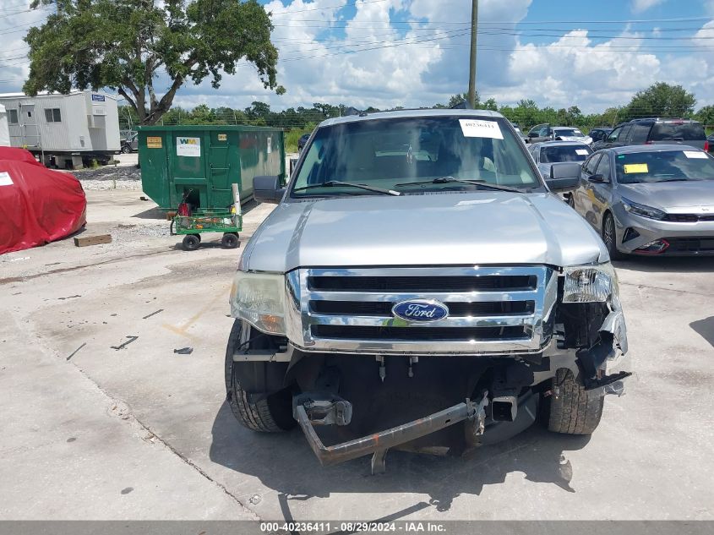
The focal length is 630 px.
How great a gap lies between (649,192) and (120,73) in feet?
66.5

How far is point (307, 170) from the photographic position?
15.0 ft

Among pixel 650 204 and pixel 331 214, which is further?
pixel 650 204

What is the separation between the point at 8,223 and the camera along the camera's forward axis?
10.7 m

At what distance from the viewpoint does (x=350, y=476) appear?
3590 millimetres

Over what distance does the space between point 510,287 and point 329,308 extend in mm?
863

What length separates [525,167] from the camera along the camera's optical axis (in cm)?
439

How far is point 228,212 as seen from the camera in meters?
11.8

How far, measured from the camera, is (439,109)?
5.00 meters

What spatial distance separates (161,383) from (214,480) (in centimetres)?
166

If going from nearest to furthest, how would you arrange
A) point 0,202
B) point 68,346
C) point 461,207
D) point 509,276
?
1. point 509,276
2. point 461,207
3. point 68,346
4. point 0,202

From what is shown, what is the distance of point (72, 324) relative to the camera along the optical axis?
22.0 feet

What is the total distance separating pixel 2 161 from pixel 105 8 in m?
15.0

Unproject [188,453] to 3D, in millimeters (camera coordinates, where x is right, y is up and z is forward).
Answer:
(-1042, -1152, 3898)

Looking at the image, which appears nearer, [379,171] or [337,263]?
[337,263]

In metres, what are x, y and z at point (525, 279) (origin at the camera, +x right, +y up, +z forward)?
(0.79, -0.06, 2.93)

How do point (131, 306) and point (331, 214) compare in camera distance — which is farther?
point (131, 306)

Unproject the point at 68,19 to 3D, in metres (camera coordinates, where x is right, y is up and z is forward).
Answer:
(-11.28, 9.69, 24.55)

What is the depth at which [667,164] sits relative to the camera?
30.2 feet

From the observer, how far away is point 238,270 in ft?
11.0

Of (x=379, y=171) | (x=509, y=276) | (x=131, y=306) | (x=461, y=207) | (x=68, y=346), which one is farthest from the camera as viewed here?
(x=131, y=306)

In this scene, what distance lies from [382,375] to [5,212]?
31.9 feet

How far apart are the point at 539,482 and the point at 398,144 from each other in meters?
2.42
